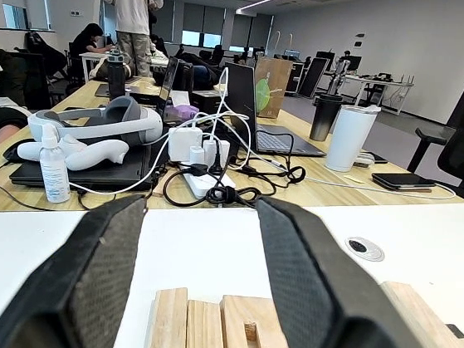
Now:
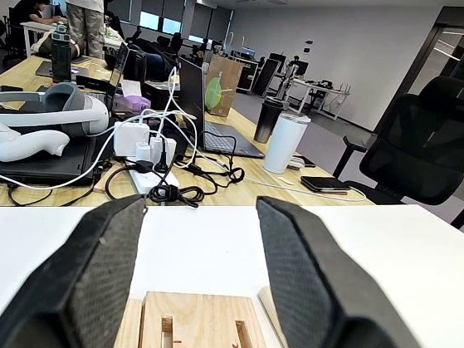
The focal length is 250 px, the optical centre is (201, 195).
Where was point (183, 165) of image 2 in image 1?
[236, 167]
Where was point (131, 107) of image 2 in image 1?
[181, 116]
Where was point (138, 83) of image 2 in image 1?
[186, 93]
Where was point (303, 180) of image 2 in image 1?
[375, 177]
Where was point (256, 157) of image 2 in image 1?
[315, 156]
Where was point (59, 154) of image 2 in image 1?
[120, 161]
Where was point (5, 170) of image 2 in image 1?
[75, 178]
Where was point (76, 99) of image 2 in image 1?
[133, 110]
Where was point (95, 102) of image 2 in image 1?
[149, 112]
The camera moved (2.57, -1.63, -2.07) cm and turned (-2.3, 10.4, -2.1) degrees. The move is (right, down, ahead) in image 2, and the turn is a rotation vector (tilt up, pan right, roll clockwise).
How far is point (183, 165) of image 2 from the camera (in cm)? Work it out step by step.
Same point in image 1: (236, 167)
Lens distortion: small
Corrected for the turn = (236, 167) rotated by (2.3, -10.4, 2.1) degrees = (192, 158)
Disparity in x = 192 - 183 = 9 px, too small to triangulate
Depth by eye ≈ 68.6 cm
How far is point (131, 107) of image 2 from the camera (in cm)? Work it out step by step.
Same point in image 1: (181, 116)
Lens distortion: small
Corrected for the turn = (181, 116) rotated by (2.3, -10.4, 2.1) degrees = (137, 101)
Disparity in x = 137 - 131 = 6 px, too small to triangulate
Depth by eye ≈ 92.6 cm
